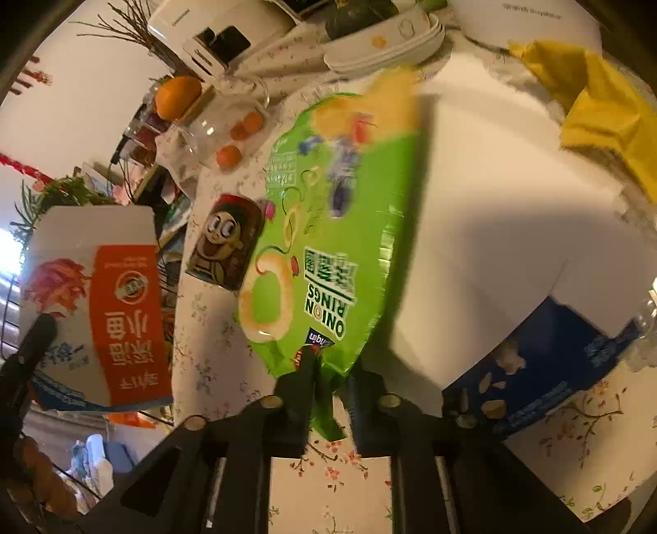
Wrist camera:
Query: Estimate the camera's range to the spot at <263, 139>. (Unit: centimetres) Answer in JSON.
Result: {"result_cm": 33}
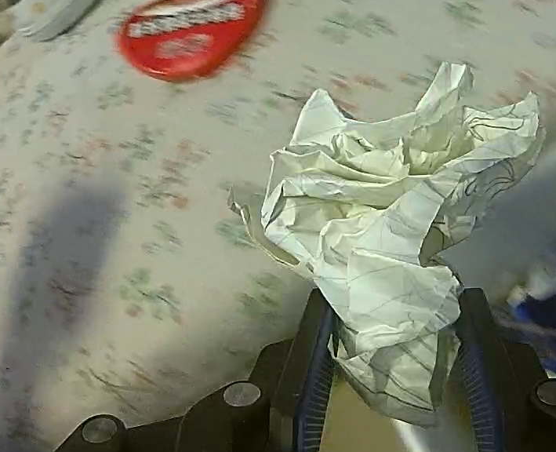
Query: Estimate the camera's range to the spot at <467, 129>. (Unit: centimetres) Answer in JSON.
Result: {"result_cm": 11}
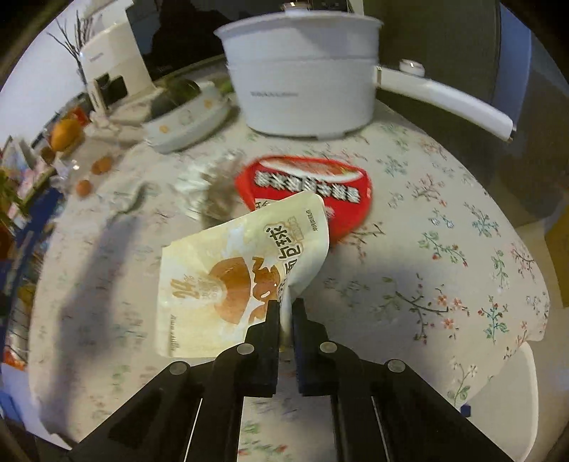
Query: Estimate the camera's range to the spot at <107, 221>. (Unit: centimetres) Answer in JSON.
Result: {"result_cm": 26}
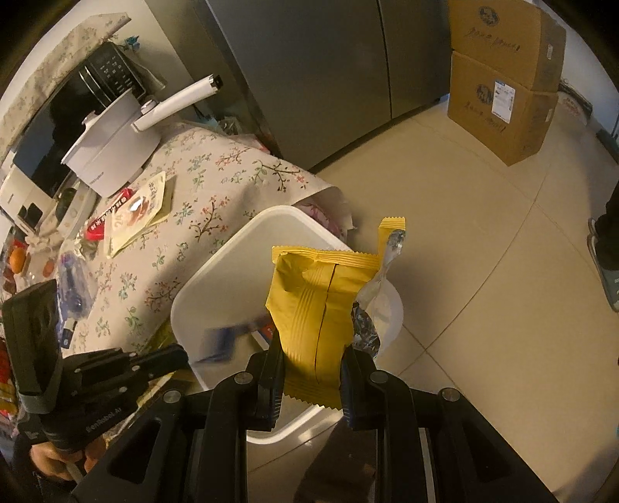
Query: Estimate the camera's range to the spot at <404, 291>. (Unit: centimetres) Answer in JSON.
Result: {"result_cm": 48}
